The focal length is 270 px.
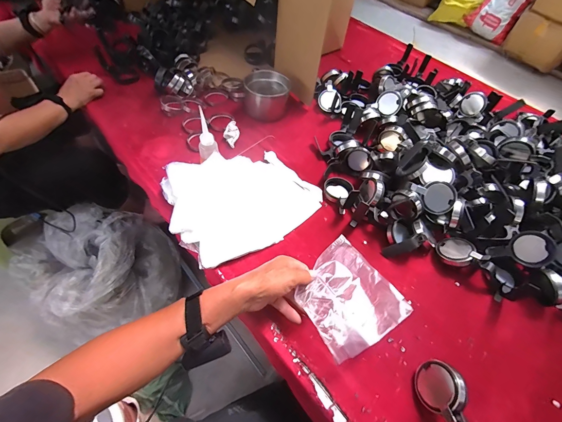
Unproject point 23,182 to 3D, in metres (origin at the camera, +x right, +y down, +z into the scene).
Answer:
(-0.779, -0.086, 0.831)

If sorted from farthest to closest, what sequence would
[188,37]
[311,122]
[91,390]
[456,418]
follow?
1. [188,37]
2. [311,122]
3. [456,418]
4. [91,390]

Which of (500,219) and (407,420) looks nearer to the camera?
(407,420)

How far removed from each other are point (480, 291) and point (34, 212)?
1301 mm

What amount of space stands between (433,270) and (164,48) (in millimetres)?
1063

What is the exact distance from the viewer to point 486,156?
2.042 ft

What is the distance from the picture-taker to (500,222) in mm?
587

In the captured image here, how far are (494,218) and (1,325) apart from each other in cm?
179.3

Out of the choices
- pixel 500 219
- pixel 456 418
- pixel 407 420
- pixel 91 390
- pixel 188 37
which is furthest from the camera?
pixel 188 37

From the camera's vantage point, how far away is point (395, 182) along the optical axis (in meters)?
0.679

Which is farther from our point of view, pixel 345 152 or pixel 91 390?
pixel 345 152

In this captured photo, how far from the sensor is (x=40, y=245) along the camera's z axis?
1.042 metres

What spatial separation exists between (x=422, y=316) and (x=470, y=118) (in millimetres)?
688

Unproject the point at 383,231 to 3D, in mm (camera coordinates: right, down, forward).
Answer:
(234, 46, 628)

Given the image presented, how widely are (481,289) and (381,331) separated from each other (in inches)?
12.23

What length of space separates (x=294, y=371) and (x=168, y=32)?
43.46 inches

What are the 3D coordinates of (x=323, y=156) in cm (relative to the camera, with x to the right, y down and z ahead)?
(11.7, -14.8, 75.2)

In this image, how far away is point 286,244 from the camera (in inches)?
22.78

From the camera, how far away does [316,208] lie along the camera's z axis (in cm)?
64.2

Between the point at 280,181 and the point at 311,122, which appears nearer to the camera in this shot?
the point at 280,181

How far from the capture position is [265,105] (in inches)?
31.72

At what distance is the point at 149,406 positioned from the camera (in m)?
0.949

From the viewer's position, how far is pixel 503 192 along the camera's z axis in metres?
0.606
